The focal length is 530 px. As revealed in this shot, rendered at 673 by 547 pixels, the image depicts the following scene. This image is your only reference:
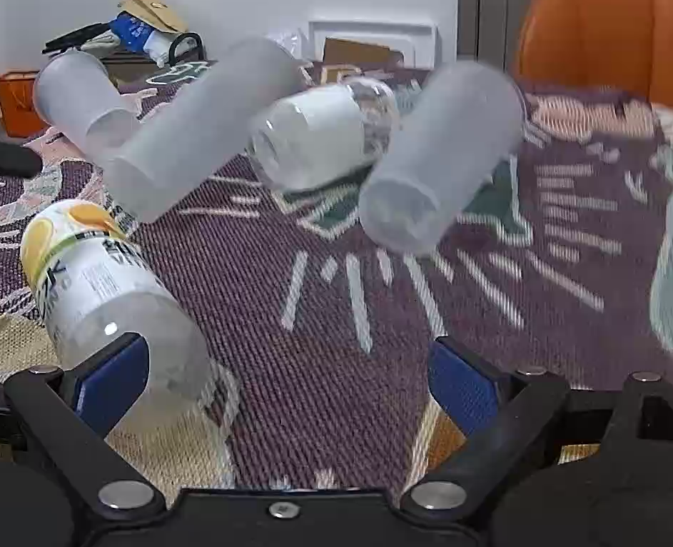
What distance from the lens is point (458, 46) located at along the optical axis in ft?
5.388

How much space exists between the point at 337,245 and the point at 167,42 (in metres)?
1.743

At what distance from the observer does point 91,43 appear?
1.814 m

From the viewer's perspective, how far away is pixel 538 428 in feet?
0.252

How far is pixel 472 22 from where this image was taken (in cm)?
157.7

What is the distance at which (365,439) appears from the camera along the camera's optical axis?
21.6 centimetres

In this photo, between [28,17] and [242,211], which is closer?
[242,211]

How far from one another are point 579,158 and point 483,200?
0.405 ft

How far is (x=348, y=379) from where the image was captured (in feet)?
0.796

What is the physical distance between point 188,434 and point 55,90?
15.03 inches

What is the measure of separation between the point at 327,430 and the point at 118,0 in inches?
88.10

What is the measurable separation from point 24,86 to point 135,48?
0.848 meters

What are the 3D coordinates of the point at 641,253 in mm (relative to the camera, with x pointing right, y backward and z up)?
(197, -302, 8)

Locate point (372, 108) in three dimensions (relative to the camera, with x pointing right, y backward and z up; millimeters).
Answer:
(27, -365, 116)

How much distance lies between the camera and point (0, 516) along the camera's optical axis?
47 millimetres

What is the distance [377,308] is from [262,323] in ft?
0.197

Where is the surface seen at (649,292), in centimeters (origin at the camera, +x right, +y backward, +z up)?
(18.5, -27.4, -1.6)

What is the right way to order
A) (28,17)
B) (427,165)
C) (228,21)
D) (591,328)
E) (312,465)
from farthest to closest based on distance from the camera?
(28,17) > (228,21) > (427,165) > (591,328) > (312,465)

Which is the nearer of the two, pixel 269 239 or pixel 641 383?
pixel 641 383

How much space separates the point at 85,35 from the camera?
72.28 inches

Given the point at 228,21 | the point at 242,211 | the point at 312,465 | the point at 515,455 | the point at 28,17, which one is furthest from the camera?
the point at 28,17

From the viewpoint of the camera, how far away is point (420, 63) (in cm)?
168.7
